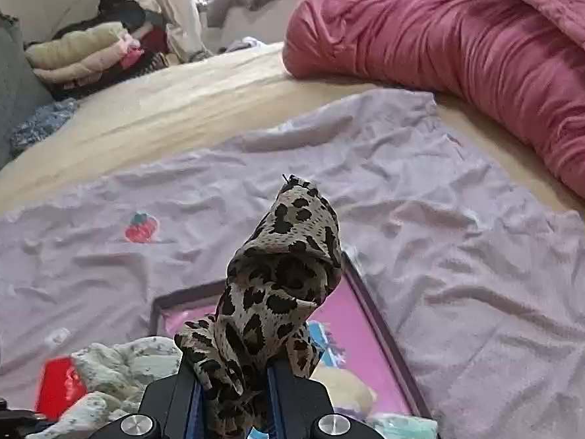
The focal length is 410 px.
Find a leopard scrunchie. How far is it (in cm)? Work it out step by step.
Position in the image: (284, 272)
Edge pixels: (218, 305), (311, 372)
Size in the image = sqrt((311 - 218)^2 + (372 - 305)^2) = 115 px
Physical size ≈ 3.4 cm
Distance = focal length * physical size / size in the image = 410 * 3.4 / 115 = 12.1 cm
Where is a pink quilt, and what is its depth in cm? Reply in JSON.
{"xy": [526, 51], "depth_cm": 47.8}
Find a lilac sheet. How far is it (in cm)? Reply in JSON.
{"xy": [537, 358], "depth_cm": 28.1}
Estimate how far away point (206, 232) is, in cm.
58.6
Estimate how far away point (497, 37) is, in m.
0.540
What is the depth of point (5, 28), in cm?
158.3
